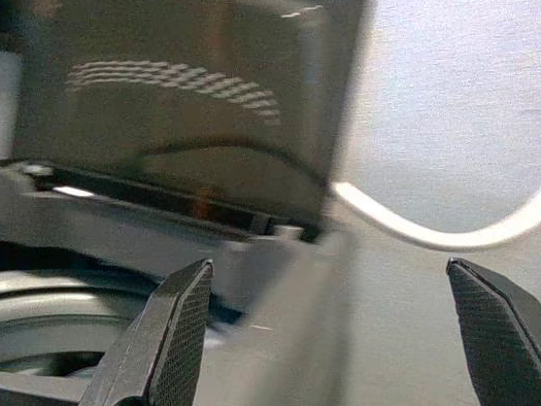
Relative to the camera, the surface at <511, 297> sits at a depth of 8.5 cm.
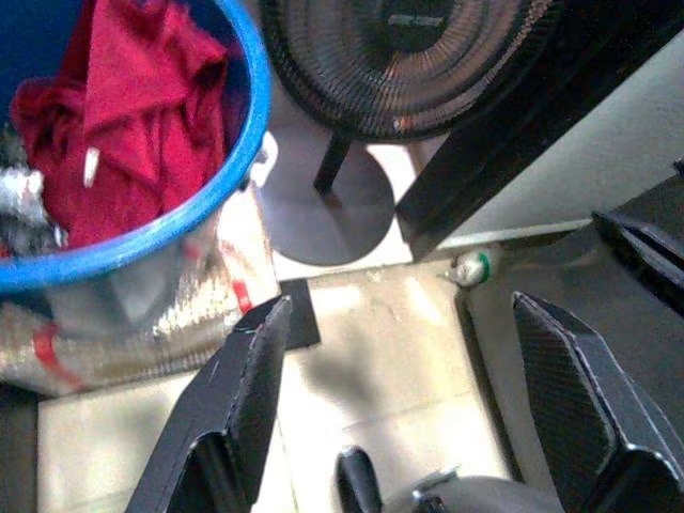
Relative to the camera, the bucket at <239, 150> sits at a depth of 29.7 cm.
